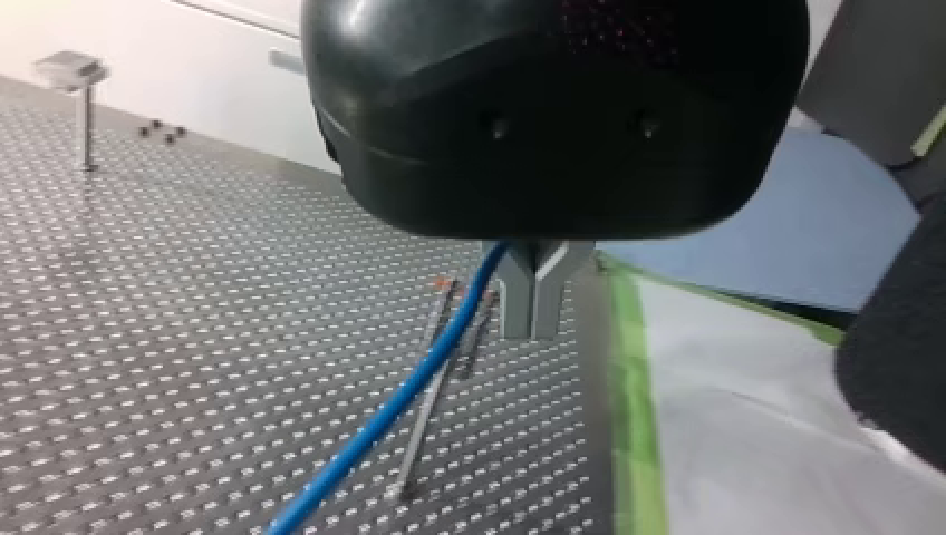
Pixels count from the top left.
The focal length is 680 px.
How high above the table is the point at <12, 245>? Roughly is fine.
Relative to the table, the height of the point at <12, 245> is 0 centimeters.
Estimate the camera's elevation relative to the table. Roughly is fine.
The lens's height over the table is 35 centimeters.
